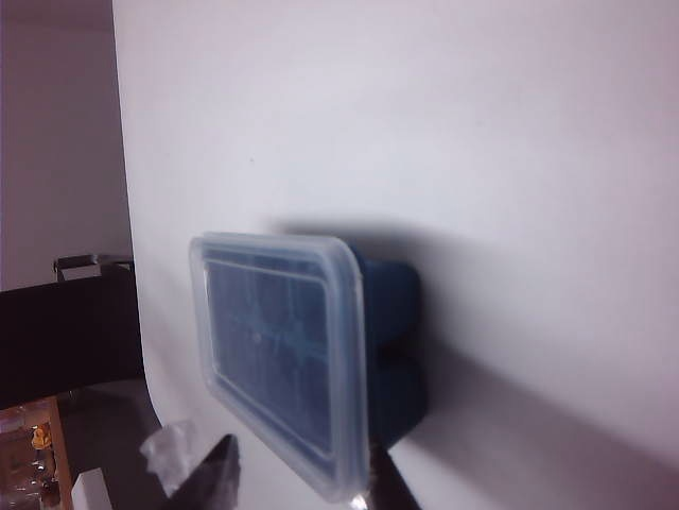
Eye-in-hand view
Say whether the lid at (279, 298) is less than 4 centimeters from the pincer tips. Answer yes or no. -> No.
